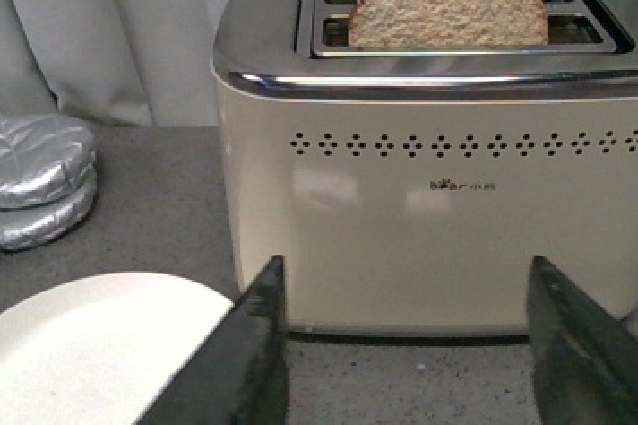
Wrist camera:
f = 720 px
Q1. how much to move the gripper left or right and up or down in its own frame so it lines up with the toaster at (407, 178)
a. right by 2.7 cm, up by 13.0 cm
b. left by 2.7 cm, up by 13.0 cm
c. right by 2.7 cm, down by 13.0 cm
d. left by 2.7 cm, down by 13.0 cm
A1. c

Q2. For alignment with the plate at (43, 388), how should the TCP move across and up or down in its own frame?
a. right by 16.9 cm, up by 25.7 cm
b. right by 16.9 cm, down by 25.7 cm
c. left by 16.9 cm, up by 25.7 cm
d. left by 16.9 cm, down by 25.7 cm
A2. d

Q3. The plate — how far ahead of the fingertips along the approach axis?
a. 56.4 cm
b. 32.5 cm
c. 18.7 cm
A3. c

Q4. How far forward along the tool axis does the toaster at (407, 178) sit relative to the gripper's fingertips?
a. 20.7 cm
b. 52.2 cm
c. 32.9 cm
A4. a

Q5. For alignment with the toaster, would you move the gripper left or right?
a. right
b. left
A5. a

